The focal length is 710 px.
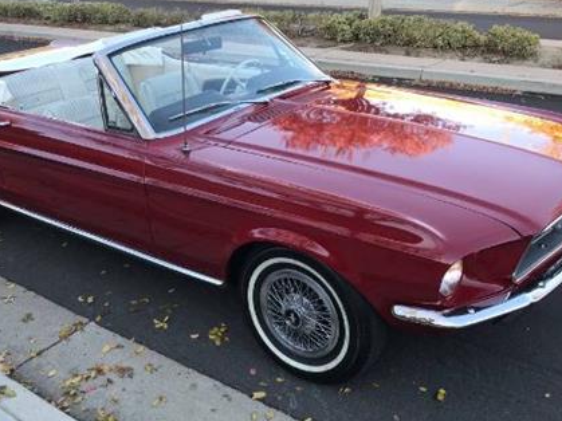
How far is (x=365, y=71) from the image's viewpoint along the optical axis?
985cm

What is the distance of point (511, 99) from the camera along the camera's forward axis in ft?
27.2

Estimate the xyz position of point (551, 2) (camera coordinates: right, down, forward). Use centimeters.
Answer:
(698, -538, 1838)

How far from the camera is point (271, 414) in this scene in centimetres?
307

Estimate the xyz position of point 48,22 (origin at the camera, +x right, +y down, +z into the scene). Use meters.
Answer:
(-5.57, -4.52, 16.63)

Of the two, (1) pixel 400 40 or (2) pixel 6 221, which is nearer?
(2) pixel 6 221

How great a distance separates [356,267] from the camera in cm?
283

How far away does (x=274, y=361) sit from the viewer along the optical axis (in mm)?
3407

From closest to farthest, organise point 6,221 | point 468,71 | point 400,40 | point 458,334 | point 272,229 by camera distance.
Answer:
point 272,229 < point 458,334 < point 6,221 < point 468,71 < point 400,40

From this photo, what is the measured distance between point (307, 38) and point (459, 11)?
7.01 metres

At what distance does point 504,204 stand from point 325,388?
45.1 inches

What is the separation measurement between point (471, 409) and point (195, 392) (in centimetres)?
121

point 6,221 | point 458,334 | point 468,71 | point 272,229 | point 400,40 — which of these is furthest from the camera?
point 400,40

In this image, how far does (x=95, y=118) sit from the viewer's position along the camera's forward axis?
13.2 feet

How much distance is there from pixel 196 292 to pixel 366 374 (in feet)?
4.02

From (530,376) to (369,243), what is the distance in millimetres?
1110

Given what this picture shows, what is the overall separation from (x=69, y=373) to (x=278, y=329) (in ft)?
3.42

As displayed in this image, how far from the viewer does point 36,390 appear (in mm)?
3282

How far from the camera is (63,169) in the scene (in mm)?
3909

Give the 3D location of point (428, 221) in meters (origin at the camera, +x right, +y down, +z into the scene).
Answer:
(0.56, 0.04, 2.72)

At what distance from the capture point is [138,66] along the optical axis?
3737mm

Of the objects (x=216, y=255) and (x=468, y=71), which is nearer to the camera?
(x=216, y=255)

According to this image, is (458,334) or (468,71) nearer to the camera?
(458,334)
